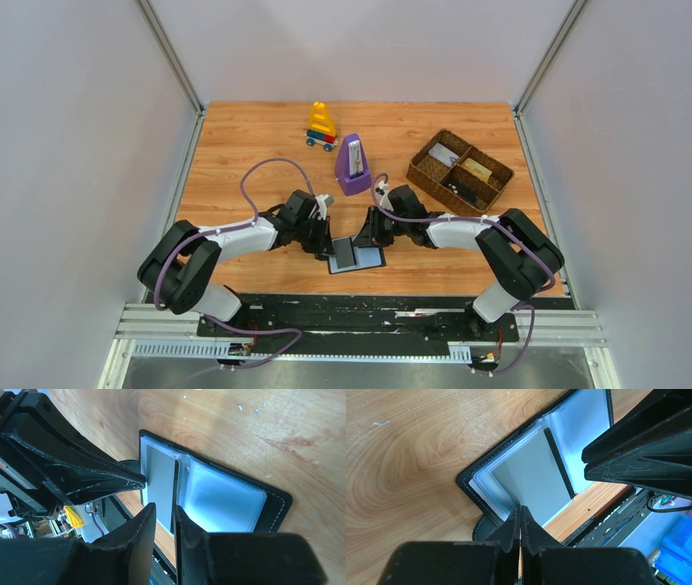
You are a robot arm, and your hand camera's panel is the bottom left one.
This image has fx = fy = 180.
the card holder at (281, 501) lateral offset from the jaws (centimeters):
right: 7
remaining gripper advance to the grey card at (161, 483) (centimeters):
4
